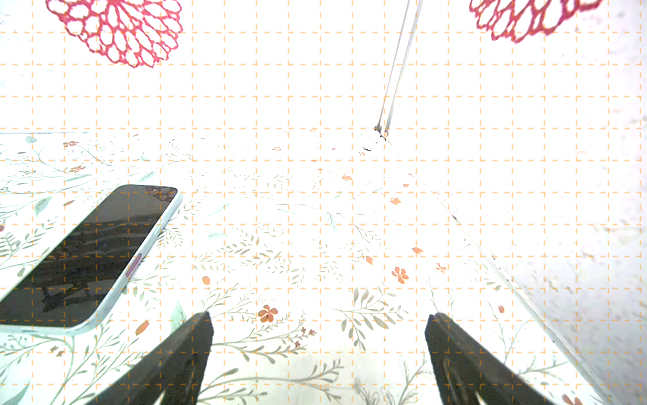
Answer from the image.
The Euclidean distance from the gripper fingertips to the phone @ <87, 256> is 0.228 m.
